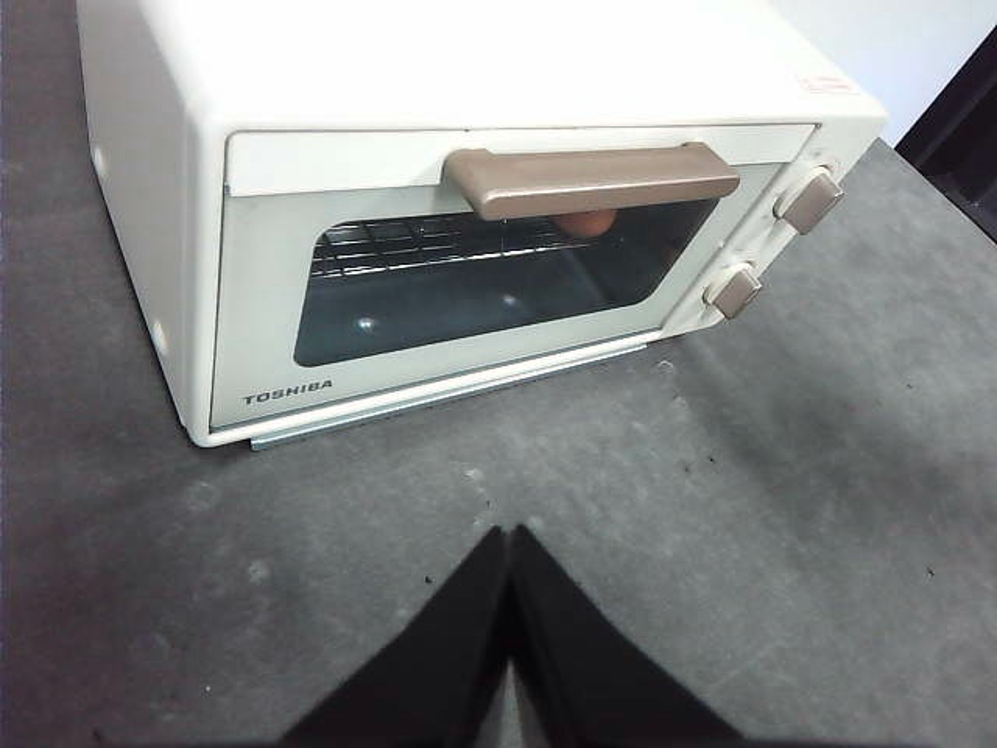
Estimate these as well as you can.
**Question:** From the wrist camera view, how far is the cream toaster oven seen at (385, 209) from the fingertips?
1: 5 cm
2: 9 cm
3: 17 cm
4: 3 cm
**Answer:** 3

